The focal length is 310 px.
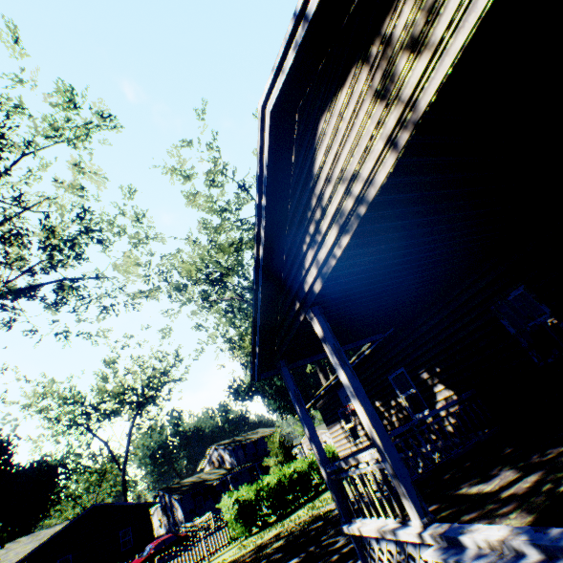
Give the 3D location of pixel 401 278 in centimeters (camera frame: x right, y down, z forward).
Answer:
(244, -6, 619)

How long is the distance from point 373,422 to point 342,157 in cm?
381

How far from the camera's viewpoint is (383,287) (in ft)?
20.3

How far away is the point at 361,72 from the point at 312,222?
6.81ft

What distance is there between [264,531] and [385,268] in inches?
691

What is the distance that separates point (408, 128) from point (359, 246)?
5.56ft

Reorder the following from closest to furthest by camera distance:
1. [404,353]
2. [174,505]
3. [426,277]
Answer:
[426,277]
[404,353]
[174,505]

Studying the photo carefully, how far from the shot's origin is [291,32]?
3485 millimetres

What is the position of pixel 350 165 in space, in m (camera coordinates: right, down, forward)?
(0.87, -1.47, 3.89)

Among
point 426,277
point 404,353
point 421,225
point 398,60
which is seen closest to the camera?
point 398,60

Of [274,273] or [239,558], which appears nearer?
[274,273]

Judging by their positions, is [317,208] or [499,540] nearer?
[499,540]

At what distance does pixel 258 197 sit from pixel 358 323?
13.6ft

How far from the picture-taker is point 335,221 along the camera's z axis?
4389mm

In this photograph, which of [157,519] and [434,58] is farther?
[157,519]

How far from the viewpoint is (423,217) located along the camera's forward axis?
4.47 m

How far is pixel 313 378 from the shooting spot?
170ft

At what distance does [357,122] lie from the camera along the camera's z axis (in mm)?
3652

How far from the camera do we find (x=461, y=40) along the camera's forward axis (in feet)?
8.10

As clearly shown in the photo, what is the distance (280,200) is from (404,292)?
364 cm

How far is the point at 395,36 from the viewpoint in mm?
2989

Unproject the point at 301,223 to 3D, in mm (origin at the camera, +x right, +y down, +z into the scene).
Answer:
(346, -998, 5238)

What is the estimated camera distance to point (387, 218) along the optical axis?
4089 mm
